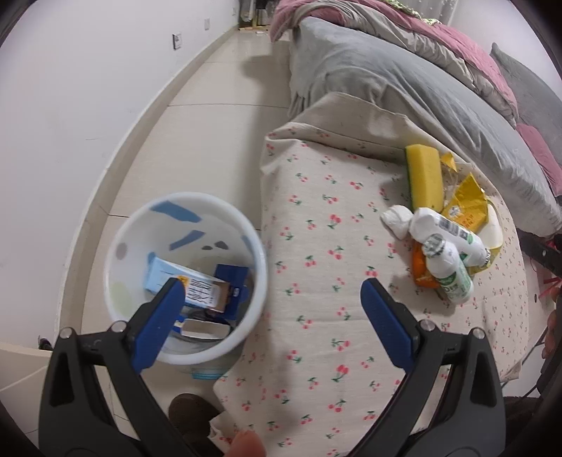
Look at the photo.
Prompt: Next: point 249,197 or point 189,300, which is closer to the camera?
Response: Point 189,300

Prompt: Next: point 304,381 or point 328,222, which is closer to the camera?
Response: Point 304,381

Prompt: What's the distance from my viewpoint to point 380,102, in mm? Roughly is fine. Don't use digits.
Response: Two hundred eighteen millimetres

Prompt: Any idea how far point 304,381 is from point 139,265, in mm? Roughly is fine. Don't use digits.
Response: Two hundred forty-one millimetres

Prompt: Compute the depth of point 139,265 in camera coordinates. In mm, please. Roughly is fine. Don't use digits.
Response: Two hundred forty-six millimetres

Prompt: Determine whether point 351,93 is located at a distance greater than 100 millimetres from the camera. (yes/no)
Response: Yes

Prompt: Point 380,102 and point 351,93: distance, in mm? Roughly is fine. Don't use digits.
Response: Forty millimetres

